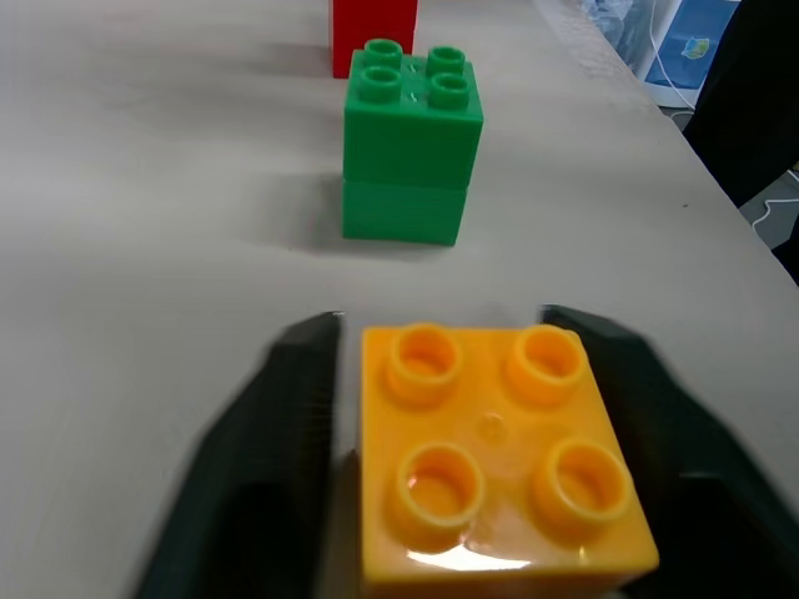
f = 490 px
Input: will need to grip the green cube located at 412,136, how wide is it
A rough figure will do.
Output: about 3cm
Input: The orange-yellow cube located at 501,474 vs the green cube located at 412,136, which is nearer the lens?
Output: the orange-yellow cube
